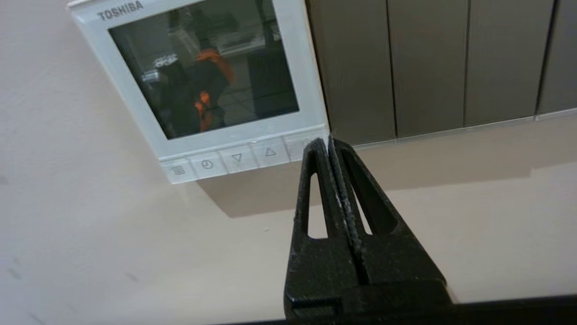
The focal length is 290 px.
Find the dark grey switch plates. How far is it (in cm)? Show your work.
Position in the image: (428, 68)
Opposite edges: (392, 68), (464, 68)
Size in pixels = 464 - 392 = 72 px
Real size ≈ 2.7 cm
Depth = focal length * real size / size in pixels = 290 * 2.7 / 72 = 10.9 cm
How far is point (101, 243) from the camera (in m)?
0.19
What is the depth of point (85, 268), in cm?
20.6
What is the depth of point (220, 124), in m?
0.13
